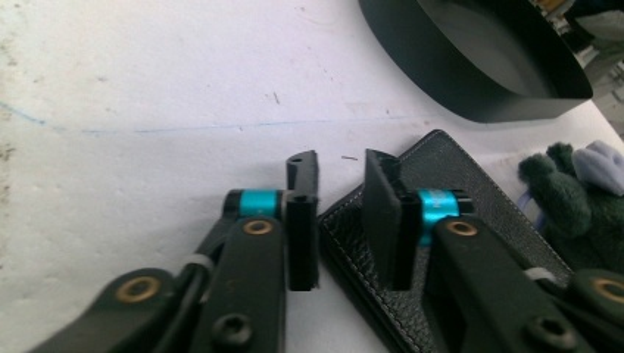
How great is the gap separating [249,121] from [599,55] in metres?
3.51

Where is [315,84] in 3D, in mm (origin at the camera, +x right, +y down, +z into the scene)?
(2, -43, 148)

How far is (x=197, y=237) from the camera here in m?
0.09

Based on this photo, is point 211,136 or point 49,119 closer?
point 49,119

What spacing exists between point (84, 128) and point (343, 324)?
96mm

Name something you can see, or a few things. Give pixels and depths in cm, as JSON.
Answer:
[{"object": "wallet", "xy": [456, 177], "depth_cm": 15.0}, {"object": "plush toy", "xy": [580, 191], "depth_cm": 16.3}]

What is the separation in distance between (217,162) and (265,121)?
2.8 centimetres

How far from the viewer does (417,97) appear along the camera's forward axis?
190 mm

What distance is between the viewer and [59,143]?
0.273 feet

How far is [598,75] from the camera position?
2.64 metres

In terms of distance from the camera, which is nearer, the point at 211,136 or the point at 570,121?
the point at 211,136

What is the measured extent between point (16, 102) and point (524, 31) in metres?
0.46

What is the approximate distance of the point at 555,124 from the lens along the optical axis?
0.31m

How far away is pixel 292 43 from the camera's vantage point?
0.15 metres

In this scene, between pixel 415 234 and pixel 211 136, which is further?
pixel 211 136

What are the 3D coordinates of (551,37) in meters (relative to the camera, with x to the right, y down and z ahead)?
(0.270, -0.157, 0.358)

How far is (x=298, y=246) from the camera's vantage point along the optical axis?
7.6 cm

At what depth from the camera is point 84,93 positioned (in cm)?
9.2
